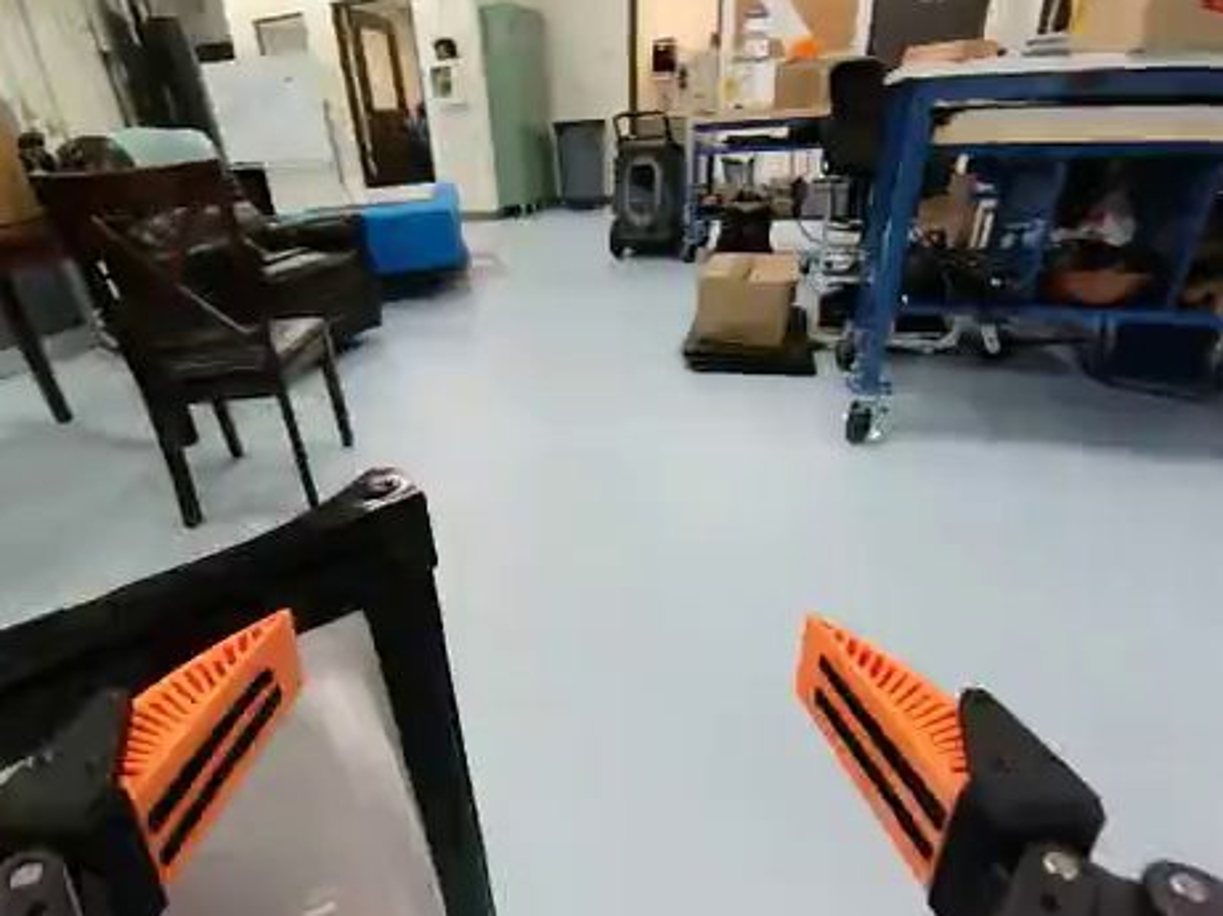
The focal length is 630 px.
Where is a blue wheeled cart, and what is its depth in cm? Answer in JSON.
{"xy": [1028, 112], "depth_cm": 160.5}
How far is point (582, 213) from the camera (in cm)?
679.5
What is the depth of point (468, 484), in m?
1.91
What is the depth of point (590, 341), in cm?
303.3
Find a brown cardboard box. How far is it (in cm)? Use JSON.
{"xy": [746, 293], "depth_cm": 262.2}
